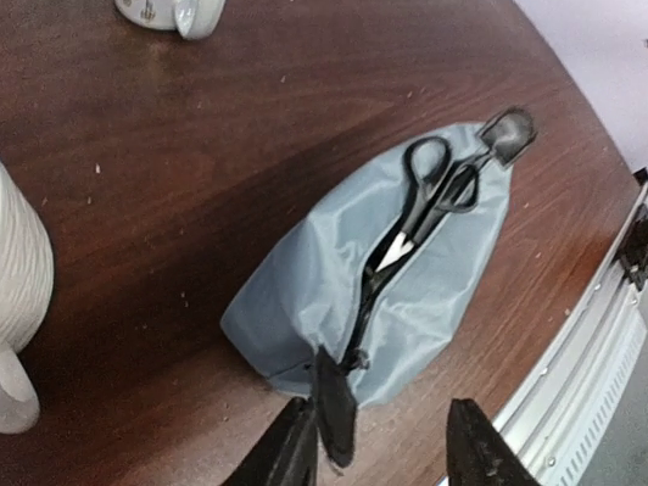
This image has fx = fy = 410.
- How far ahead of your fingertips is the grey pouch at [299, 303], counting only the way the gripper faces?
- Approx. 6 cm.
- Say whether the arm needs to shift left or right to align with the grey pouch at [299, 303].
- Left for the grey pouch at [299, 303].
